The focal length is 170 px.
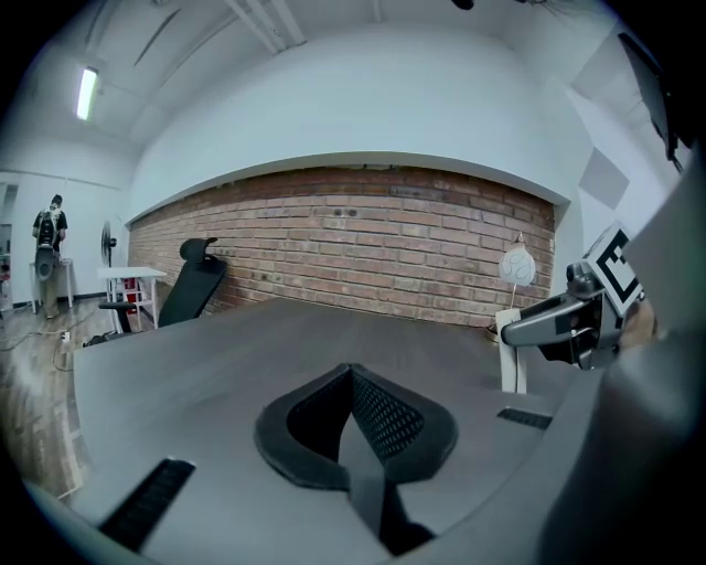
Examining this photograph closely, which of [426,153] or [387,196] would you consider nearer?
[426,153]

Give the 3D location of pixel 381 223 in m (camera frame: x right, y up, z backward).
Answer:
(0.139, 0.266, -0.705)

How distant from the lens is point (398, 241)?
0.695 metres

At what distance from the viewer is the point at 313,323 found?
53.7cm

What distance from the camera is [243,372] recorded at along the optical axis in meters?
0.246

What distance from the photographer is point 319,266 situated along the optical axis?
785 mm

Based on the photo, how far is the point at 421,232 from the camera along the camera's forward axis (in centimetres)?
66.9

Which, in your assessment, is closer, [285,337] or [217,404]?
[217,404]

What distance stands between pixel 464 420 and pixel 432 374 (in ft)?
0.422

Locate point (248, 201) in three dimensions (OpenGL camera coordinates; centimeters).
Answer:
(-61.0, 49.8, -85.9)

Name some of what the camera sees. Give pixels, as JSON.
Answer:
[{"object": "white block", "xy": [512, 351]}]

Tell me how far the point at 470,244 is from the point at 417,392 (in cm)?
66.1

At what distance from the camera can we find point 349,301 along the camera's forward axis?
76.3 cm

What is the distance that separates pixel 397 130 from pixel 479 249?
612 millimetres

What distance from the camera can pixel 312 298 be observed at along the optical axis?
2.638ft

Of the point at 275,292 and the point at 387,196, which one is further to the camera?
the point at 275,292

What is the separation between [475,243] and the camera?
0.618 metres

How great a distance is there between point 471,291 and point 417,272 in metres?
0.263
